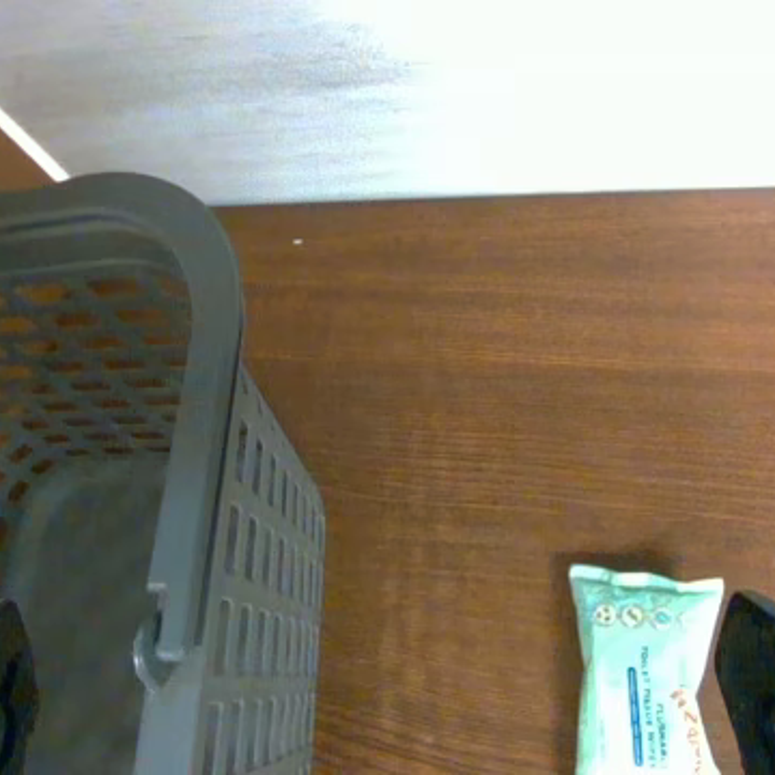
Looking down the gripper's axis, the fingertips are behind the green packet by 9.0 inches.
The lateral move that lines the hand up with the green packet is 6.0 inches to the right.
